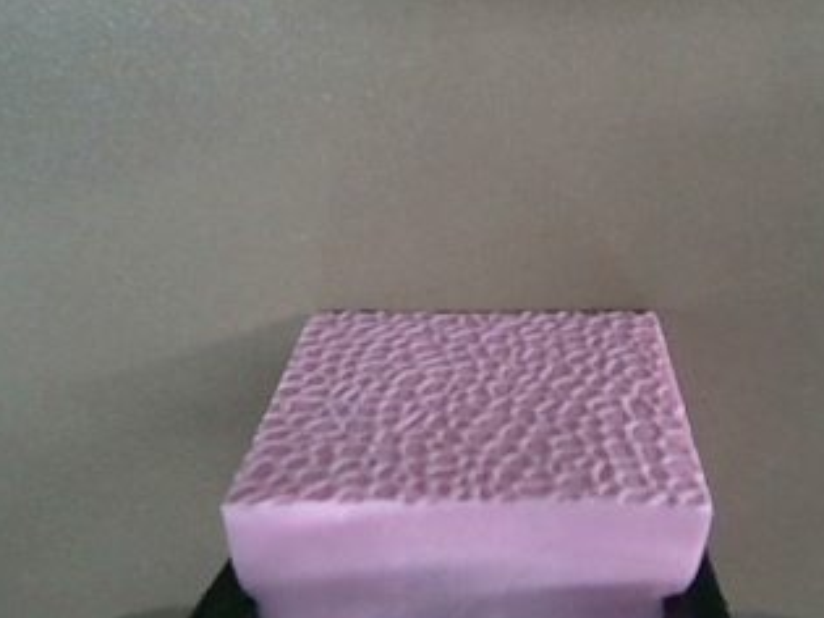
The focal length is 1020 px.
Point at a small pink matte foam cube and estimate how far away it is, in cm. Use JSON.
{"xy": [469, 504], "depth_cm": 13.0}
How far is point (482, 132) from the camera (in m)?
0.171
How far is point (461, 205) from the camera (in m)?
0.175
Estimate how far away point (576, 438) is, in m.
0.144
